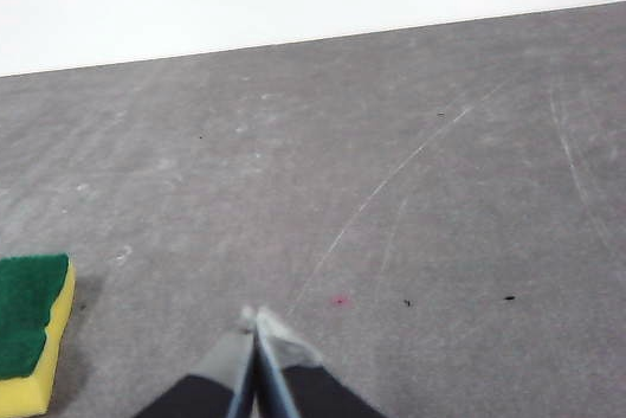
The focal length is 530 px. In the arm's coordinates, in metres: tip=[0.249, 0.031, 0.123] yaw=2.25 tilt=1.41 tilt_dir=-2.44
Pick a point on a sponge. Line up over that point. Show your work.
Sponge: at (8, 303)
Going straight down, the gripper lands: below the image
Gap right in the image ≈ -0.144 m
Gap up in the image ≈ 0.128 m
Image right, in the arm's axes = (cos(yaw), sin(yaw)) = (cos(2.25), sin(2.25)) = (-0.628, 0.778)
Image up, in the arm's axes = (-sin(yaw), cos(yaw)) = (-0.778, -0.628)
Move = gap right × image right + gap up × image up = -0.144 × (-0.628, 0.778) + 0.128 × (-0.778, -0.628) = (-0.009, -0.192) m
Target = tip + move = (0.249, 0.031) + (-0.009, -0.192) = (0.240, -0.161) m
Length of the move = √((-0.009)² + (-0.192)²) = 0.192 m
Lined up before moving (within 0.02 m)? 0.192 ≥ 0.02, so no
